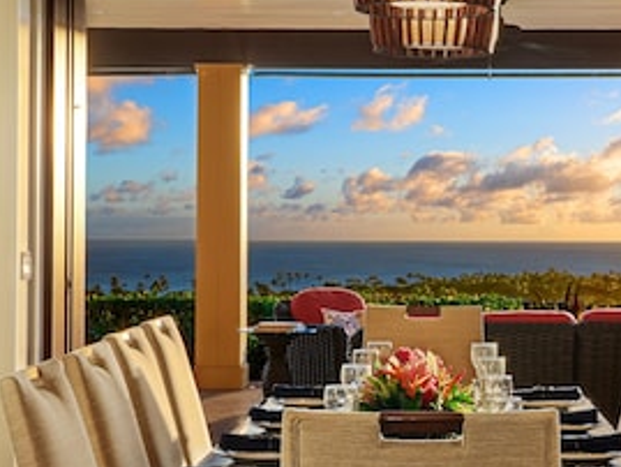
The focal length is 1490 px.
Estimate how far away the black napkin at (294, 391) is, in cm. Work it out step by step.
Opposite edges: (265, 391), (323, 391)
Physical size ≈ 19.4 cm
Apparent size = 323 - 265 = 58 px
Depth = focal length * physical size / apparent size = 1490 * 19.4 / 58 = 498.4 cm
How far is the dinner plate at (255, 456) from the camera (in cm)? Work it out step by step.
Opposite edges: (223, 453), (280, 453)
Physical size ≈ 13.7 cm
Apparent size = 280 - 223 = 57 px
Depth = focal length * physical size / apparent size = 1490 * 13.7 / 57 = 358.1 cm
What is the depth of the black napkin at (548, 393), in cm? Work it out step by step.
Opposite edges: (514, 393), (582, 392)
Physical size ≈ 21.9 cm
Apparent size = sqrt((582 - 514)^2 + (393 - 392)^2) = 68 px
Depth = focal length * physical size / apparent size = 1490 * 21.9 / 68 = 479.9 cm
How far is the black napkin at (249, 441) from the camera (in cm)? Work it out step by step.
Opposite edges: (218, 442), (280, 442)
Physical size ≈ 15.4 cm
Apparent size = 280 - 218 = 62 px
Depth = focal length * physical size / apparent size = 1490 * 15.4 / 62 = 370.1 cm
